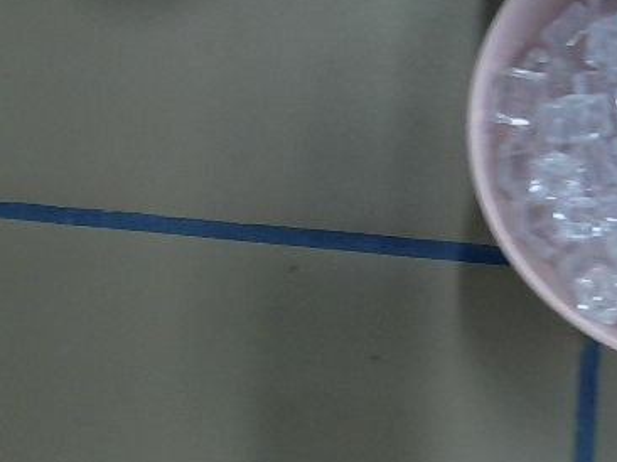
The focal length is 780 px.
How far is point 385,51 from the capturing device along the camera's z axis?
1.428 feet

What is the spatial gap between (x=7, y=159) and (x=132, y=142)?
0.07 meters

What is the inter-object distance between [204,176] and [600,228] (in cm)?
21.7

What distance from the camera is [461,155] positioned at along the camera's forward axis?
0.42 meters

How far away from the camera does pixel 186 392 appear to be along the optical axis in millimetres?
431

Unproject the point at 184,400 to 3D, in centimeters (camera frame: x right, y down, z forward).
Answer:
(-6.7, 9.2, 43.1)

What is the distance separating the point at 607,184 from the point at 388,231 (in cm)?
12.2

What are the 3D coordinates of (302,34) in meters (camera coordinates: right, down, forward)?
(-0.003, -0.112, 0.445)

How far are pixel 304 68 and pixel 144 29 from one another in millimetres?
99

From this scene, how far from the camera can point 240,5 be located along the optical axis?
45.4cm

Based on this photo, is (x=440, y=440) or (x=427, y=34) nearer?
(x=440, y=440)

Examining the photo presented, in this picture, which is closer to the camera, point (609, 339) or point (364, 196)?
point (609, 339)

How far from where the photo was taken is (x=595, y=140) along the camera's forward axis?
0.35 metres

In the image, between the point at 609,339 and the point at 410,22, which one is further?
the point at 410,22

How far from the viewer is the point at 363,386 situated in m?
0.41

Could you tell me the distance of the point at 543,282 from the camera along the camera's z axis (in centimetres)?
32.2

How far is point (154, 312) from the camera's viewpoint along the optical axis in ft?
1.44

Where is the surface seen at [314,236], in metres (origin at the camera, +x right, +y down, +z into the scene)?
(0.003, 0.003, 0.430)

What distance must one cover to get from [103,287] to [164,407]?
75 millimetres

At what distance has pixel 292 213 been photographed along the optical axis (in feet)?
1.42

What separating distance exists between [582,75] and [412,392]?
0.598 ft

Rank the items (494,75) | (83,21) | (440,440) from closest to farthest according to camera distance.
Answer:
(494,75) < (440,440) < (83,21)

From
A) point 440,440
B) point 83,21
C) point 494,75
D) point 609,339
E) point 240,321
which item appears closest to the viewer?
point 609,339
